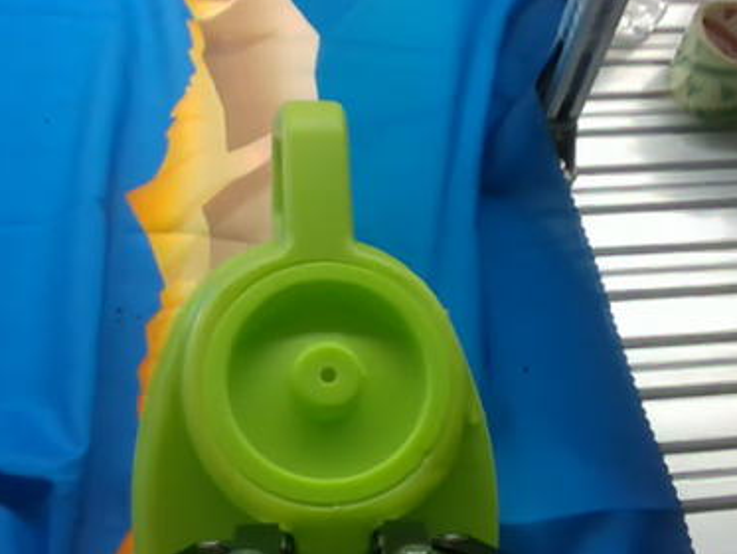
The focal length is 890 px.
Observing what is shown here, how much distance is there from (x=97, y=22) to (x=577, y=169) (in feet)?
1.375

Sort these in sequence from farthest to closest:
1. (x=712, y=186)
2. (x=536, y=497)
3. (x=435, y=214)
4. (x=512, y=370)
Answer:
(x=712, y=186) → (x=435, y=214) → (x=512, y=370) → (x=536, y=497)

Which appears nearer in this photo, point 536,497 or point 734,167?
point 536,497

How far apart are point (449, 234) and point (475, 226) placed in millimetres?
20

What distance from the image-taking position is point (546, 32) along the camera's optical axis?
2.526 ft

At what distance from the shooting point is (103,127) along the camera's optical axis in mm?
685

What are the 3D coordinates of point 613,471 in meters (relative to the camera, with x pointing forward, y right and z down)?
(0.573, 0.156, 0.124)

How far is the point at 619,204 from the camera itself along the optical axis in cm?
70.4

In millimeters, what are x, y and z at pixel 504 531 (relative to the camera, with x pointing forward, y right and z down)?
(536, 82, 152)

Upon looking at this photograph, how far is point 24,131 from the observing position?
68.3cm

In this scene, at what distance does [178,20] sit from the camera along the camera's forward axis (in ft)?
2.516

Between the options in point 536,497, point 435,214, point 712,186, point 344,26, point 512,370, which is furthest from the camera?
point 344,26

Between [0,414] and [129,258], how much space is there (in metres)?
0.140

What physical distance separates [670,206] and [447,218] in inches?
7.39

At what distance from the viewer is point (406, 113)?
728 mm

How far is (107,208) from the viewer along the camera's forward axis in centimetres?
64.1

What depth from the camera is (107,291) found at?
61.0 cm

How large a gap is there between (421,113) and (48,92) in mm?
298

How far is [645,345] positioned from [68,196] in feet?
1.404

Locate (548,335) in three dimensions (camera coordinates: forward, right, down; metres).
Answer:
(0.627, 0.126, 0.041)

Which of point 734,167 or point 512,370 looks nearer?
point 512,370

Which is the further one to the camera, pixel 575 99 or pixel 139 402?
pixel 575 99

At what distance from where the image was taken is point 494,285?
2.112 feet
